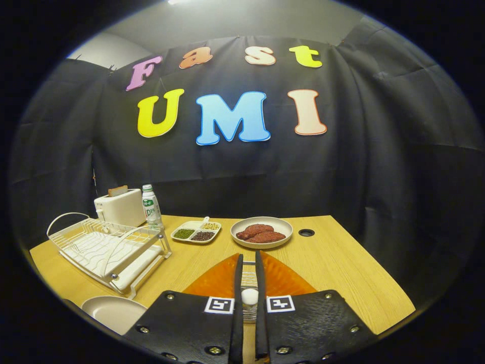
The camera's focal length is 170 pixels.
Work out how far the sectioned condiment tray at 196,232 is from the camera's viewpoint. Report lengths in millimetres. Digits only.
536
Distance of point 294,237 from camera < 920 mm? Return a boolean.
true
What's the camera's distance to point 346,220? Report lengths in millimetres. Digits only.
741
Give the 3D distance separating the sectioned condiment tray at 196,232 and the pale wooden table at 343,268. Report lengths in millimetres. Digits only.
469
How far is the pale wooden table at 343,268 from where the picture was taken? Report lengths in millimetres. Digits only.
281
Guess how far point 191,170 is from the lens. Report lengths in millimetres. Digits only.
791
